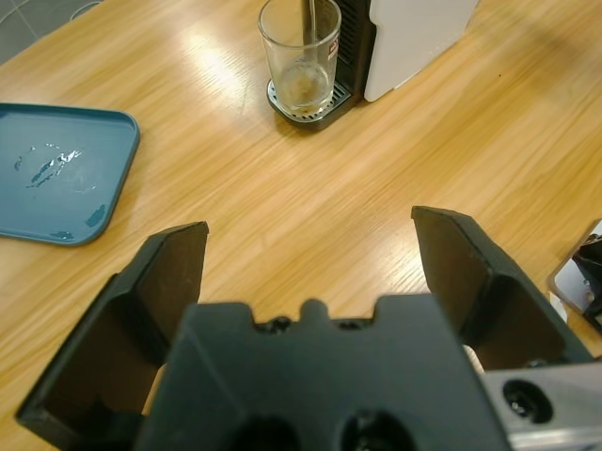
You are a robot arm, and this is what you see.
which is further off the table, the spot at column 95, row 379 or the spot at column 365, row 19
spot at column 95, row 379
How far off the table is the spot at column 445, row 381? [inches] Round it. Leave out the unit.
9
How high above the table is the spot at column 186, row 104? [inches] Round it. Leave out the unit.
0
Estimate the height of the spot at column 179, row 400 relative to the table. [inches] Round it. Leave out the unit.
9
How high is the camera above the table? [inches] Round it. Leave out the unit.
11
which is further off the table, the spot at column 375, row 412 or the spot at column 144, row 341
spot at column 375, row 412
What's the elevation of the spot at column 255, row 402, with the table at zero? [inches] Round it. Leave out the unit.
9
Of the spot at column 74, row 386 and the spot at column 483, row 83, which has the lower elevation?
spot at column 483, row 83
